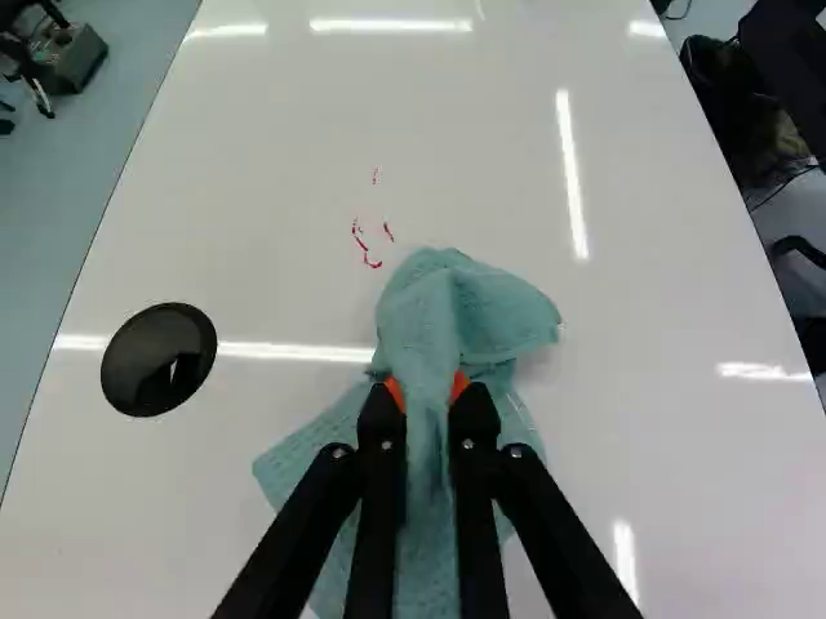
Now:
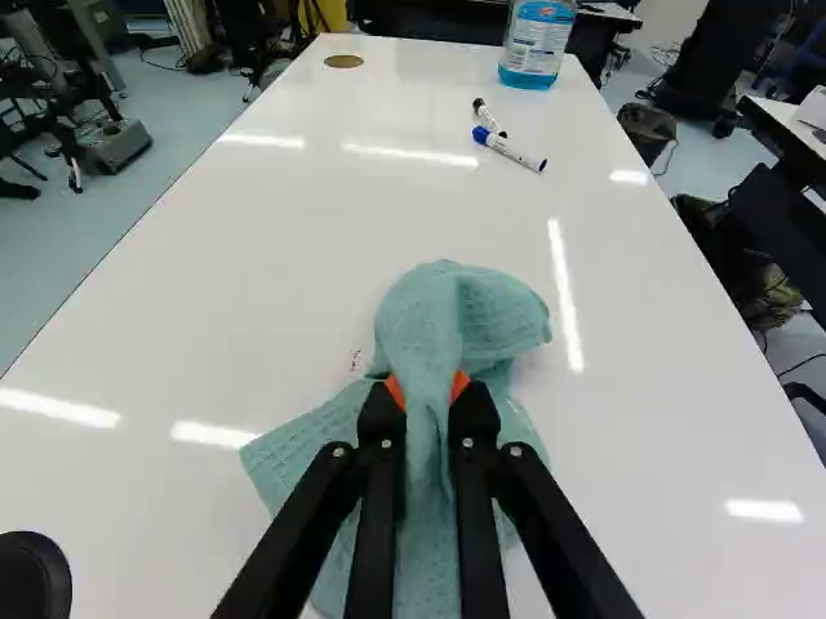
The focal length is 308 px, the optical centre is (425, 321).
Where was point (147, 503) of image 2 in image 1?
[250, 274]
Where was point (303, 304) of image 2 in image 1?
[325, 138]
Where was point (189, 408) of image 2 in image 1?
[258, 217]
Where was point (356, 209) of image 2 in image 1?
[353, 51]
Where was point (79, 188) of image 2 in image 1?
[50, 113]
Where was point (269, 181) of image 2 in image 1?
[264, 34]
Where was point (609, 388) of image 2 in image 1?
[581, 176]
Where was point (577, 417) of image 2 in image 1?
[553, 197]
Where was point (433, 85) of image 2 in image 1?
out of view
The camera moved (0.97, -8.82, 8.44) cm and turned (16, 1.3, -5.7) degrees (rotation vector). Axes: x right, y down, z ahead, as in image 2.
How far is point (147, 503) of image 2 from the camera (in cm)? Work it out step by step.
In image 1: (250, 274)
Lens distortion: small
Corrected for the turn = (250, 274) rotated by (-16, -1.3, 5.7) degrees = (244, 343)
Disparity in y = 343 − 503 = -160 px
Pixels from centre = 343 − 321 = 22 px
Depth = (focal length × move down − pixels from centre × move ahead) ÷ disparity = (308 × (-8.82) − 22 × 8.44) ÷ (-160) = (-2716.56 − 185.68) ÷ (-160) = -2902.24 ÷ (-160) = 18.1 cm
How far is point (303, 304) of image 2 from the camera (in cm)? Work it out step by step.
In image 1: (325, 138)
Lens distortion: small
Corrected for the turn = (325, 138) rotated by (-16, -1.3, 5.7) degrees = (342, 231)
Disparity in y = 231 − 304 = -73 px
Pixels from centre = 231 − 321 = -90 px
Depth = (focal length × move down − pixels from centre × move ahead) ÷ disparity = (308 × (-8.82) − (-90) × 8.44) ÷ (-73) = (-2716.56 − (-759.6)) ÷ (-73) = -1956.96 ÷ (-73) = 26.8 cm
